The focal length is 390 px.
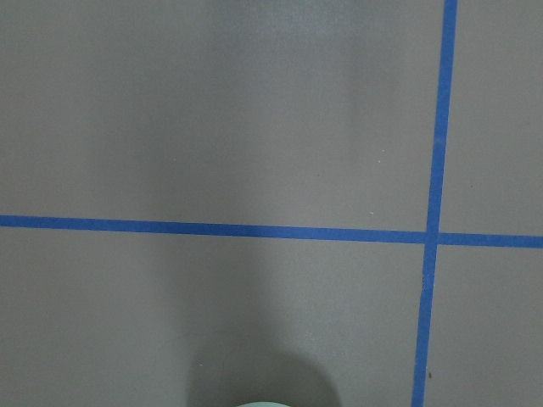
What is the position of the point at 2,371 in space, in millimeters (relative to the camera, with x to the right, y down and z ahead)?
(-243, 153, 350)

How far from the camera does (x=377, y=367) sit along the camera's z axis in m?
0.335

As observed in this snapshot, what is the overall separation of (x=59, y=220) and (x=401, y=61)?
31.0 cm

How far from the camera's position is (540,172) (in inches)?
12.24

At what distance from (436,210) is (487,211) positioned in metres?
0.041

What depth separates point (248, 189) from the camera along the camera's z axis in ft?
1.059

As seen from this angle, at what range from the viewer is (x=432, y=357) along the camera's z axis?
0.332 m

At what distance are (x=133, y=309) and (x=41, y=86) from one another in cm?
20.1

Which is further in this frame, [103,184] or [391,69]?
[103,184]

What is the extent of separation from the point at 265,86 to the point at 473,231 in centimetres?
20.6

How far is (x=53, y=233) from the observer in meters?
0.334

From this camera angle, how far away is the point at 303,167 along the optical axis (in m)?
0.319

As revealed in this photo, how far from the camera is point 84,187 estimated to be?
0.328 m

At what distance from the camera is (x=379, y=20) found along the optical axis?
0.303 m

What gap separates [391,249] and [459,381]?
0.131 metres

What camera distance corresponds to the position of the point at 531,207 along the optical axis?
0.314 m

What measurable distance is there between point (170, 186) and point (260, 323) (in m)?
0.138

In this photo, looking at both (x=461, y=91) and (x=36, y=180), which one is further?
(x=36, y=180)

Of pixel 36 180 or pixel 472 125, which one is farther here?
pixel 36 180

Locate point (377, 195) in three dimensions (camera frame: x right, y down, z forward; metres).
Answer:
(0.086, -0.005, 0.319)

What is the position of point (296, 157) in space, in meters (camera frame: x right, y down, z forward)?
(0.020, -0.036, 0.318)
